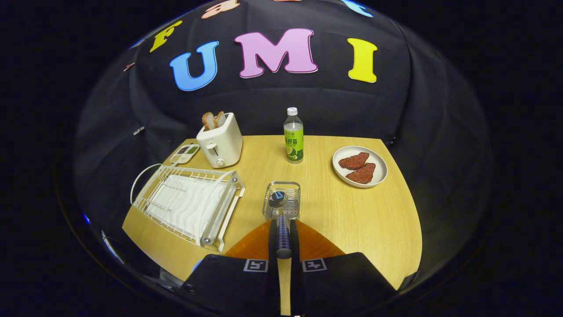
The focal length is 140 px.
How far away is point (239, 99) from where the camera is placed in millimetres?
618

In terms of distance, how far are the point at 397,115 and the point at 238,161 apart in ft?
3.008

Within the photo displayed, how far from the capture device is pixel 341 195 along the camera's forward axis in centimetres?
37.2

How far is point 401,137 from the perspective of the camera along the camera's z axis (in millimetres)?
682

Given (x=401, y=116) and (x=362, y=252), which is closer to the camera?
(x=362, y=252)

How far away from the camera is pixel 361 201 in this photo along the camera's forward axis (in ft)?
1.126

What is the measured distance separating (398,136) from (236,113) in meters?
0.997

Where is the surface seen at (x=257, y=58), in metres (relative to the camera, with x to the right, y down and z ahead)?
(-0.123, -0.537, 0.463)

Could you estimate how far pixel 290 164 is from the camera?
498 mm

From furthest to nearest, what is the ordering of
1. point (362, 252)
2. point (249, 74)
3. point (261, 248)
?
1. point (249, 74)
2. point (362, 252)
3. point (261, 248)

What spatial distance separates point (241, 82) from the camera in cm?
55.1

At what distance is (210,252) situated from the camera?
0.263 metres

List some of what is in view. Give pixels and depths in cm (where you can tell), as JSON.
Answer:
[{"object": "orange plate", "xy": [246, 245], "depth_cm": 8.9}, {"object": "dish rack", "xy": [189, 202], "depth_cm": 38.2}, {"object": "bottle", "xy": [293, 137], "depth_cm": 42.3}, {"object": "spoon", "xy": [282, 220]}, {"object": "white toaster", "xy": [220, 142], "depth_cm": 43.6}, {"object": "wire basket", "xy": [283, 200]}]

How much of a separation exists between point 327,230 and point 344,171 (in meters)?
0.221

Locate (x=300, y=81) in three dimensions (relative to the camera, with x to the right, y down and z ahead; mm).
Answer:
(67, -429, 547)

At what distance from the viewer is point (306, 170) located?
1.543 ft

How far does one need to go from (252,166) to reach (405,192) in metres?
0.541

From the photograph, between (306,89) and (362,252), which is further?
(306,89)
